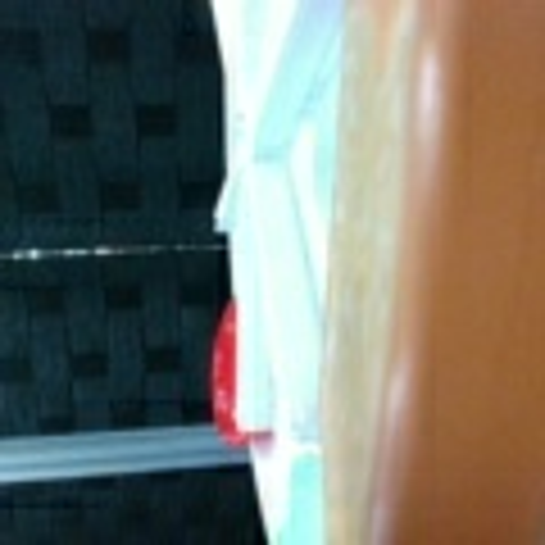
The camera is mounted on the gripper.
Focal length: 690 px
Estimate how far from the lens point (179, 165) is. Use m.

roughly 0.646 m

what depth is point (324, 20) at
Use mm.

roughly 120 mm

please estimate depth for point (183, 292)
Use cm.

roughly 70.4 cm

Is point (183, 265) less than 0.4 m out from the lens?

no

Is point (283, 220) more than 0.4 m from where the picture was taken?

no

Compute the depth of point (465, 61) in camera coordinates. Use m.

roughly 0.038 m

